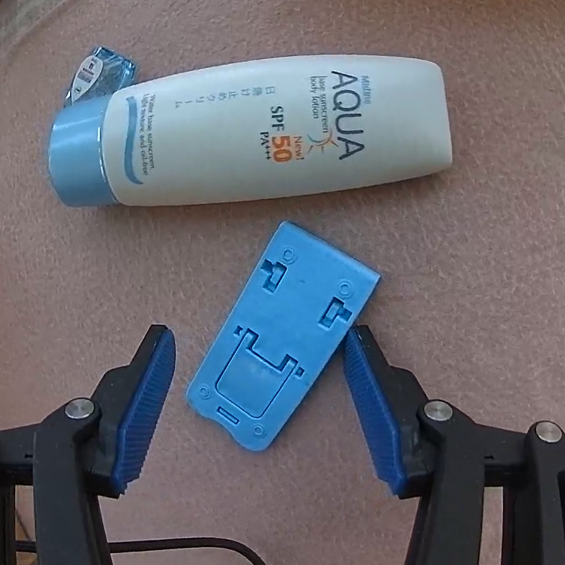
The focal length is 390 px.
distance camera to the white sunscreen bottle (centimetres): 11
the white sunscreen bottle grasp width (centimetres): 4
